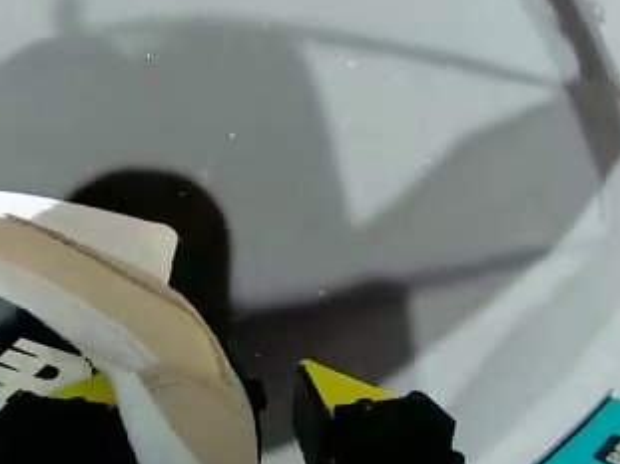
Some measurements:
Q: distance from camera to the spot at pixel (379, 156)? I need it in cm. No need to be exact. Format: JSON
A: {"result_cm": 20}
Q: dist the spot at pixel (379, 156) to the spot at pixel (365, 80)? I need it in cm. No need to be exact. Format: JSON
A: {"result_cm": 4}
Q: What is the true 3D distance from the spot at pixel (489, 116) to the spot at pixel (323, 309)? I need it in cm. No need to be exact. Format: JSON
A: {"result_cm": 15}
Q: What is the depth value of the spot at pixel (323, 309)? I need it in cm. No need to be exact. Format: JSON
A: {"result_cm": 19}
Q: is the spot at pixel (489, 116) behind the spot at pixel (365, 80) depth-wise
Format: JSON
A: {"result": true}
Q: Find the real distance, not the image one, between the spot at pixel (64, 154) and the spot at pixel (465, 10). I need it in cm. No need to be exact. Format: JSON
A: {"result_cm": 23}
